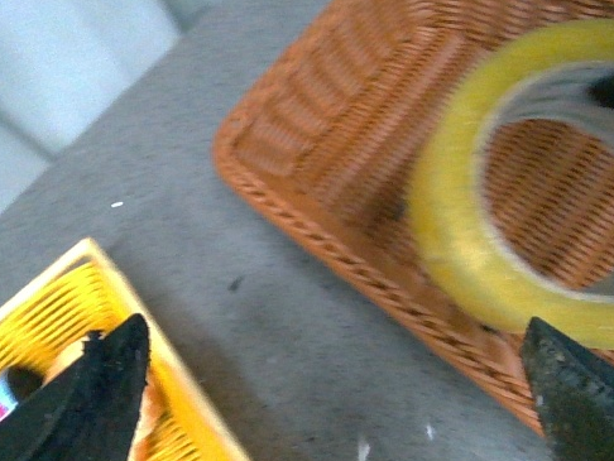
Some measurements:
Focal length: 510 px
depth at the spot at (593, 435): 8.2 cm.
the spot at (320, 262) observed depth: 35.5 cm.
3D distance between the spot at (353, 100) and the spot at (28, 198): 28.9 cm.
